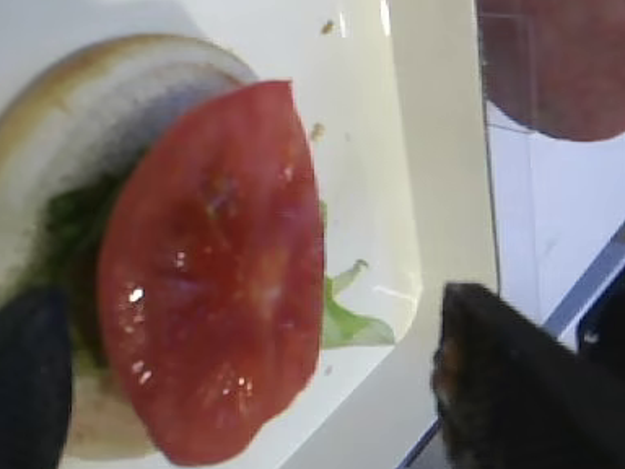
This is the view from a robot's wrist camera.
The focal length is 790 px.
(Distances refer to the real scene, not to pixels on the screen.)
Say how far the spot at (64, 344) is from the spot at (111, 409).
0.055 meters
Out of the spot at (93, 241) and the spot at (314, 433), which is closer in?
I'd say the spot at (93, 241).
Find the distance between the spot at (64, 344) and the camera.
Its depth is about 0.116 meters.
